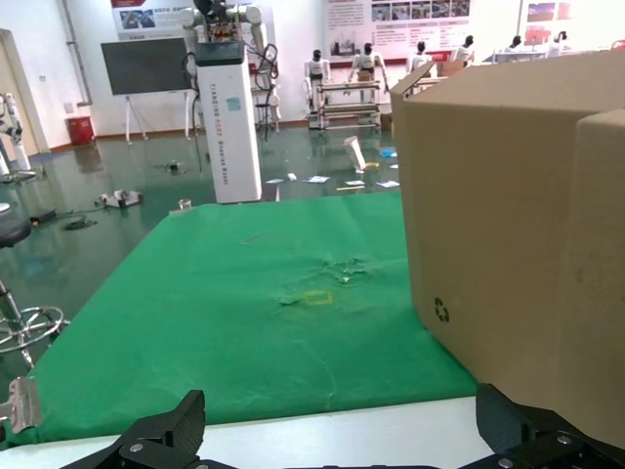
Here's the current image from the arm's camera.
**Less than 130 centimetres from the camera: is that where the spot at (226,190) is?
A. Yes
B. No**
B.

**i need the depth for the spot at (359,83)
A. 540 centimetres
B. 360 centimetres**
A.

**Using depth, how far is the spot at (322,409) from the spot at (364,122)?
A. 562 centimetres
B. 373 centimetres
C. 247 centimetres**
A.

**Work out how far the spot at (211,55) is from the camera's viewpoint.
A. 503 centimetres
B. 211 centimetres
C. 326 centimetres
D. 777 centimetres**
B.

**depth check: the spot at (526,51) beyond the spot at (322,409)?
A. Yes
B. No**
A.

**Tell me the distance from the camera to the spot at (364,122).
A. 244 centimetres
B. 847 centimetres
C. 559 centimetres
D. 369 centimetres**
C.

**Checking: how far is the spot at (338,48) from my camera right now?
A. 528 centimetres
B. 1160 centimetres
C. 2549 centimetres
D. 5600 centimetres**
A.

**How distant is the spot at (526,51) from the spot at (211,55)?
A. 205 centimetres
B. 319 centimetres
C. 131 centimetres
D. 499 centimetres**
D.

